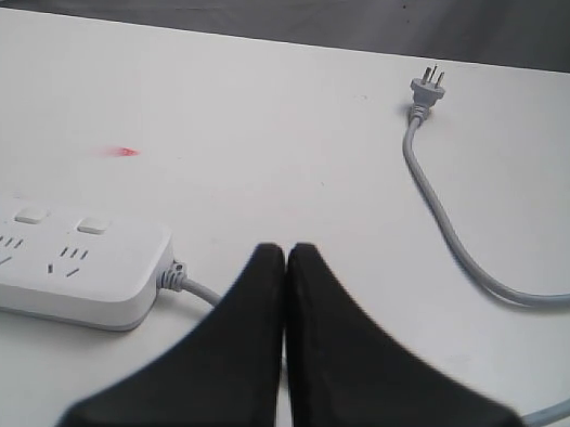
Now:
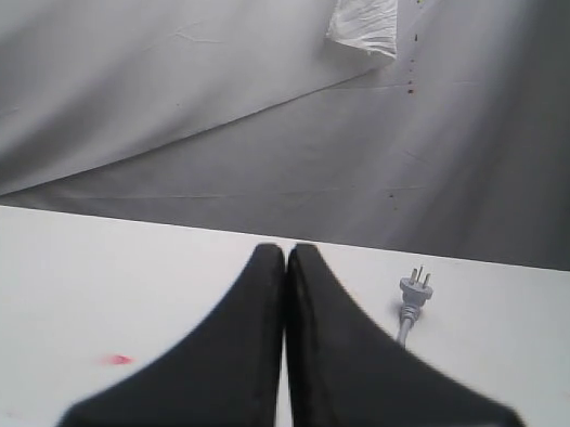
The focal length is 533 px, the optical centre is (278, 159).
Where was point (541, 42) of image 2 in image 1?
out of view
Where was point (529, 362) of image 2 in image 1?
[537, 158]
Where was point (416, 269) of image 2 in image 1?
[430, 68]
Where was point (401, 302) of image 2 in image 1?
[411, 103]
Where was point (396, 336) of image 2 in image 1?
[403, 134]
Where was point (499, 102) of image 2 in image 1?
out of view
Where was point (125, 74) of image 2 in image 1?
out of view
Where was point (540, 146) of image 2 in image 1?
out of view
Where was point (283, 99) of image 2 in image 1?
out of view
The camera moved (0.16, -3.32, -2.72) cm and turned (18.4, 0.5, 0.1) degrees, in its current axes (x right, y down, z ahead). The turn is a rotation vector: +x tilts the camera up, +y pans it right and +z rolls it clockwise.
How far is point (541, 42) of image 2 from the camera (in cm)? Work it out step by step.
Same point in image 1: out of view, so can't triangulate
Estimated depth ≈ 112.5 cm
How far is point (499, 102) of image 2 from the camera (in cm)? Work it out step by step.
Same point in image 1: out of view, so can't triangulate
Estimated depth ≈ 116.5 cm
